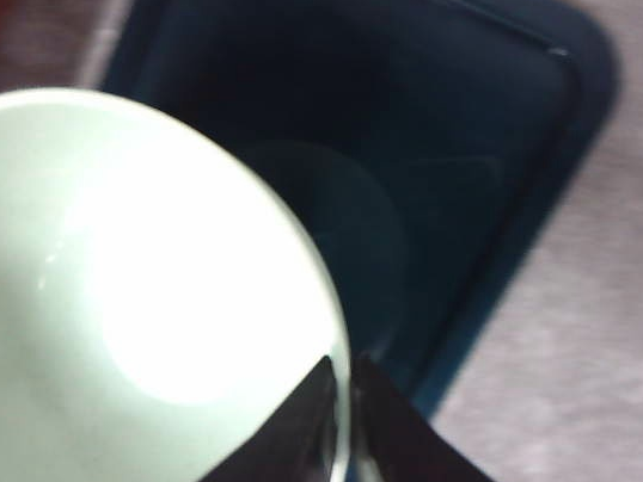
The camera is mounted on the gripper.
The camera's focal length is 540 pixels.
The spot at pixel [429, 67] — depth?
171mm.
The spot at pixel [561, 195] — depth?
168mm.
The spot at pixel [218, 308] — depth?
160mm.
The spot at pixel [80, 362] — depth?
165mm.
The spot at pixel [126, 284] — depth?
163mm.
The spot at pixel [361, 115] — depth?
178mm.
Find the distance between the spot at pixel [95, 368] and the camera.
166mm.
